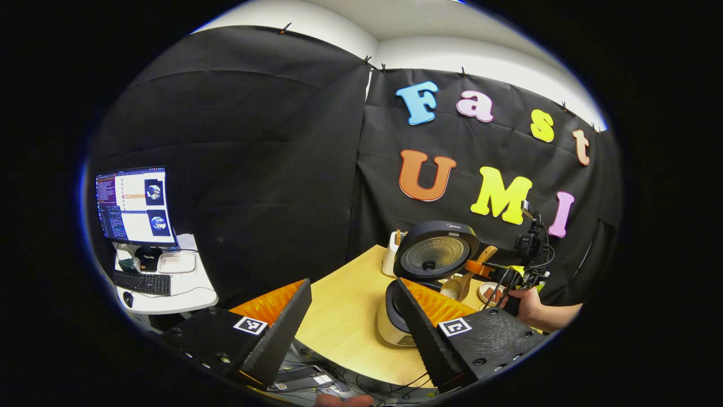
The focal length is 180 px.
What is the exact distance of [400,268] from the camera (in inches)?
18.63

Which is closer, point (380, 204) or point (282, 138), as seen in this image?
point (282, 138)

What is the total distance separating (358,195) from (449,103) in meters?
0.848

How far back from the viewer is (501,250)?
0.723m

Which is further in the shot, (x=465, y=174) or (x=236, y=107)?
(x=465, y=174)

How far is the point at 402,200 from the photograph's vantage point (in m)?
0.995

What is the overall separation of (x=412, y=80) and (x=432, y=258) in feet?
3.684

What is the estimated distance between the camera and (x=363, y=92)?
0.925 meters

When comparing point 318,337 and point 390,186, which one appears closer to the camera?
point 318,337

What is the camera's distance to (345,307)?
49.2 centimetres

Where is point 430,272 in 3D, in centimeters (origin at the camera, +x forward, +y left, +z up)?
(48.0, -21.5, -22.5)

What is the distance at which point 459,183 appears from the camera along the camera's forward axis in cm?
83.6

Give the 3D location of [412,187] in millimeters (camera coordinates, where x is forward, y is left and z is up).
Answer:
(959, -294, 118)

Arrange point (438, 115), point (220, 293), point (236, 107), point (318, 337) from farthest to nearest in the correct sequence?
point (438, 115) > point (220, 293) > point (236, 107) > point (318, 337)

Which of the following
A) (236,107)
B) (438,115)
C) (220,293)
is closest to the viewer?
(236,107)

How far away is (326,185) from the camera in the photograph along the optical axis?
3.119 ft

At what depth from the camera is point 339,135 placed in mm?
913

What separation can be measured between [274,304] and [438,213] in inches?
37.47

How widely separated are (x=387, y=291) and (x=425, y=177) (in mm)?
707

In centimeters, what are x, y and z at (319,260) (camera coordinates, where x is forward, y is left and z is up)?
(105.6, 24.4, -38.5)

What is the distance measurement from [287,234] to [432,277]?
2.302 feet

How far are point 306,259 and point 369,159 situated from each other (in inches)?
30.07

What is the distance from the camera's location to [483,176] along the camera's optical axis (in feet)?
2.515
